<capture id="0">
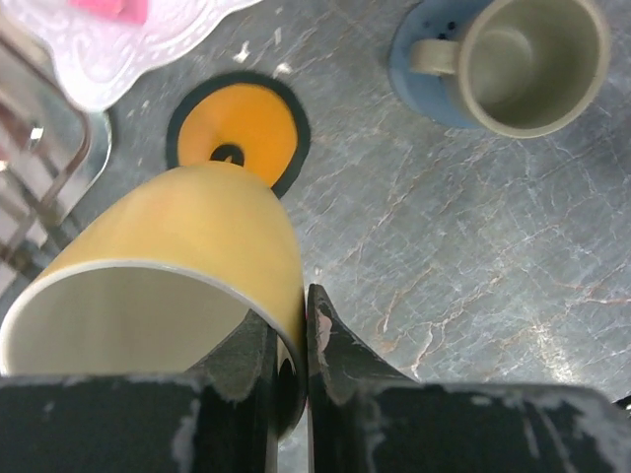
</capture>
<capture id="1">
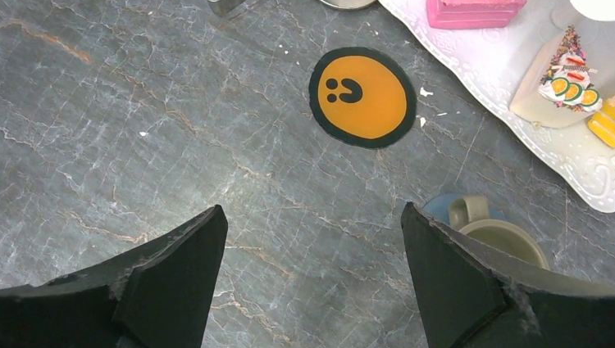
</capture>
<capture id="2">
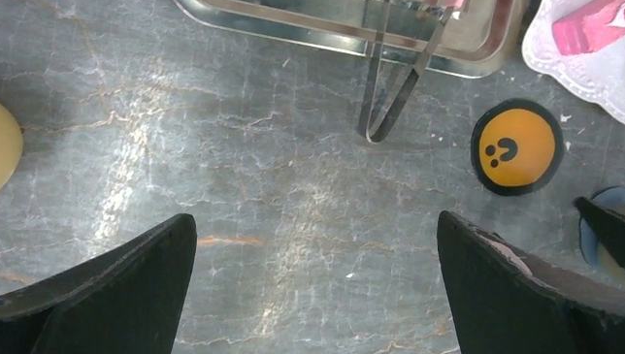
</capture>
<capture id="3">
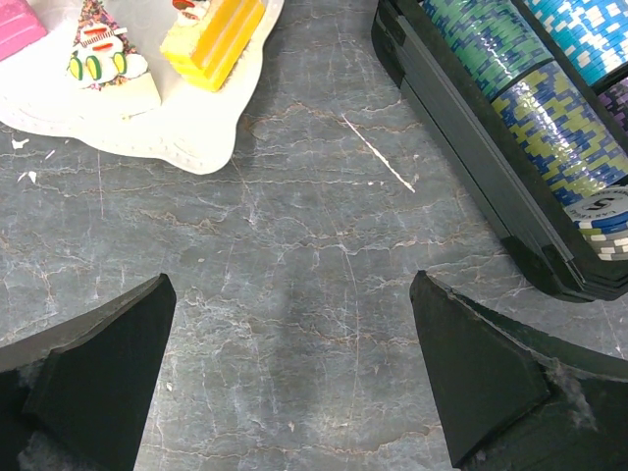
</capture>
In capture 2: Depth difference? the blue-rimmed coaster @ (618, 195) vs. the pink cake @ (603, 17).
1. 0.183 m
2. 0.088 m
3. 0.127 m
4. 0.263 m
2.

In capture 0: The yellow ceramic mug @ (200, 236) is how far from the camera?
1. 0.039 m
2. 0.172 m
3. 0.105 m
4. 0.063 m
3.

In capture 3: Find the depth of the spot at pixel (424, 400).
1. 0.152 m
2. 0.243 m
2.

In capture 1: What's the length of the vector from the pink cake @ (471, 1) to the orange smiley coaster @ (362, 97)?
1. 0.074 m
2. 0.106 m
2.

